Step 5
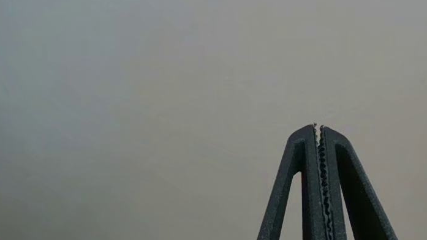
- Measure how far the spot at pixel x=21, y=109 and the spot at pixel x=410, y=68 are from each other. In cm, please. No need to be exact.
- 52cm
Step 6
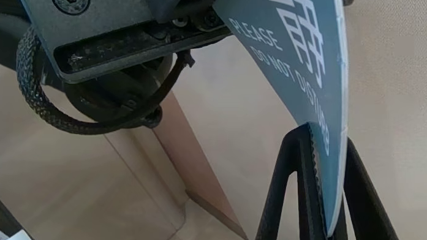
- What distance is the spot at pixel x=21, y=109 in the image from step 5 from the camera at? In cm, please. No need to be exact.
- 61cm
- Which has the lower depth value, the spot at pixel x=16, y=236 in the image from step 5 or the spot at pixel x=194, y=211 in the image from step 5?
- the spot at pixel x=194, y=211 in the image from step 5
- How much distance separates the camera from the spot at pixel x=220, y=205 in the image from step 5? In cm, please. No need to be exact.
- 63cm
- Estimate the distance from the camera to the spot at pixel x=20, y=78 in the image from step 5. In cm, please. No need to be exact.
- 58cm
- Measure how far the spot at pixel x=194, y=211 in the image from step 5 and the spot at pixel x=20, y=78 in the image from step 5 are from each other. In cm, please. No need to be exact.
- 31cm
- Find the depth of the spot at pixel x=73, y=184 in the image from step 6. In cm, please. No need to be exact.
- 87cm
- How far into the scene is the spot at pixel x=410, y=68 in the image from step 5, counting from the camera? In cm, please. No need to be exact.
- 45cm
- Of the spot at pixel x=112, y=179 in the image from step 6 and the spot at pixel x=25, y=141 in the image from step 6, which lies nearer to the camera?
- the spot at pixel x=25, y=141 in the image from step 6
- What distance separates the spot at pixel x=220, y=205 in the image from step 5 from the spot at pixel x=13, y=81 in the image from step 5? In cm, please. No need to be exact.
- 33cm
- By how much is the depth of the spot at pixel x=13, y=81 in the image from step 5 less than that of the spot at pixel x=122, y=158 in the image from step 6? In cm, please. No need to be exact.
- 34cm
